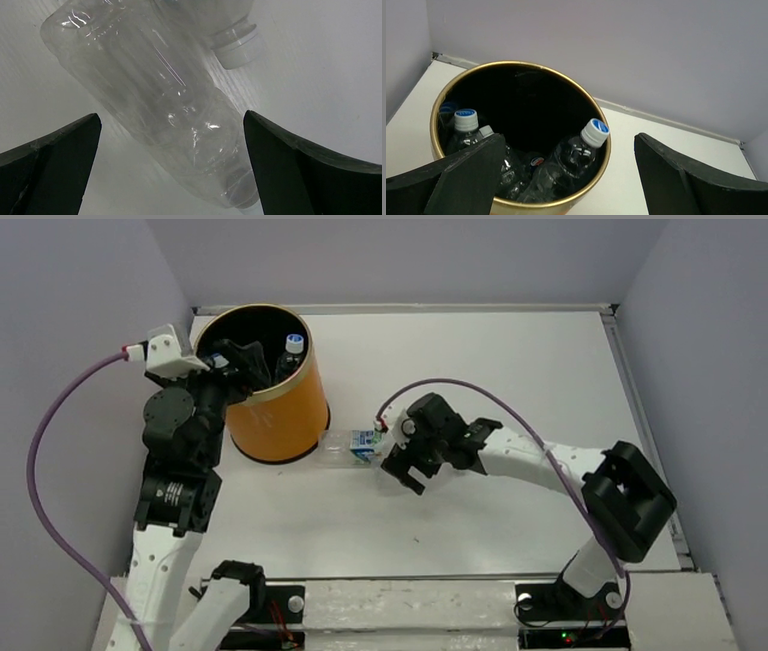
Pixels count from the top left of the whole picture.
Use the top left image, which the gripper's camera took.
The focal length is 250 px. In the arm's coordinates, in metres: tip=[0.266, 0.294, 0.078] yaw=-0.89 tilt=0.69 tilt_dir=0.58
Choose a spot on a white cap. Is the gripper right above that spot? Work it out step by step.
White cap: at (237, 51)
Where the gripper would land: (169, 95)
Offset right in the image ≈ 0.040 m
Offset up in the image ≈ 0.037 m
Image right, in the arm's axes = (cos(yaw), sin(yaw)) = (cos(-0.89), sin(-0.89)) = (0.629, -0.777)
Image up, in the arm's axes = (-sin(yaw), cos(yaw)) = (0.777, 0.629)
Move = offset right × image right + offset up × image up = 0.040 × (0.629, -0.777) + 0.037 × (0.777, 0.629) = (0.054, -0.008) m
New position = tip + move = (0.266, 0.294) + (0.054, -0.008) = (0.320, 0.286) m
Distance to move = √(0.054² + (-0.008)²) = 0.055 m
Lined up (within 0.02 m)? 0.055 ≥ 0.02, so no
